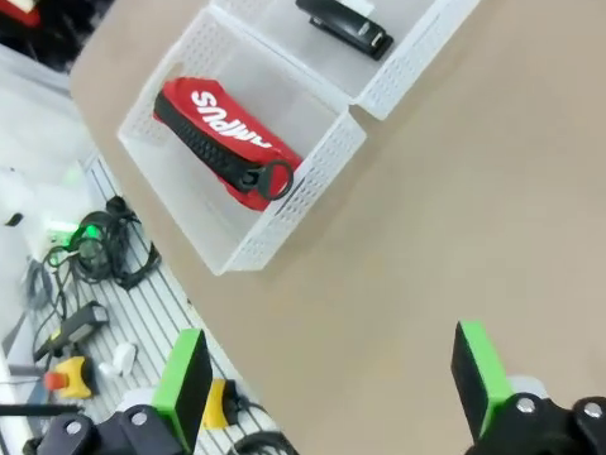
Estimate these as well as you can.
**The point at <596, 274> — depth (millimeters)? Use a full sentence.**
The point at <596, 274> is at a depth of 336 mm.

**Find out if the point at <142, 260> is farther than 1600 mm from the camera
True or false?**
false

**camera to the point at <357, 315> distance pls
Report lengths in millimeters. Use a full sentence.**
The z-distance from the camera to the point at <357, 315> is 447 mm.

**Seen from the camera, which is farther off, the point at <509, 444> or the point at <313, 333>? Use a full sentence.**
Between the point at <509, 444> and the point at <313, 333>, the object deeper in the scene is the point at <313, 333>.

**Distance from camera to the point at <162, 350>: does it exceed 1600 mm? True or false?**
false

